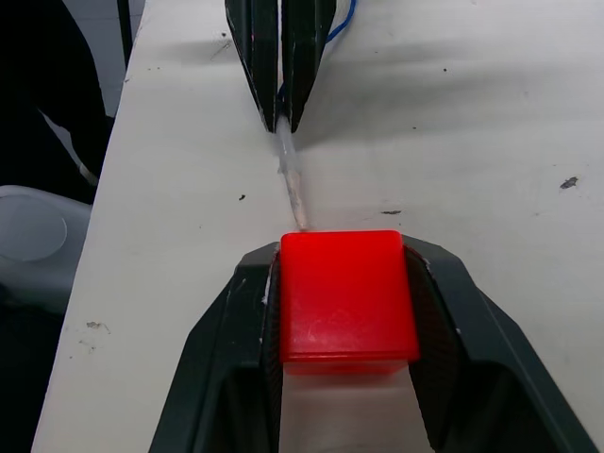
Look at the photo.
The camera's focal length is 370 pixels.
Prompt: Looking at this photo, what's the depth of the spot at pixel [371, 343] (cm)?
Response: 7.4 cm.

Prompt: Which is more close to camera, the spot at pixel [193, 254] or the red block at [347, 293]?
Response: The red block at [347, 293].

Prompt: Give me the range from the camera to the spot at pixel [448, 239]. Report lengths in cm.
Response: 11.6 cm.

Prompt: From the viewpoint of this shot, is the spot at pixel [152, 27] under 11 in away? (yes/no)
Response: Yes.

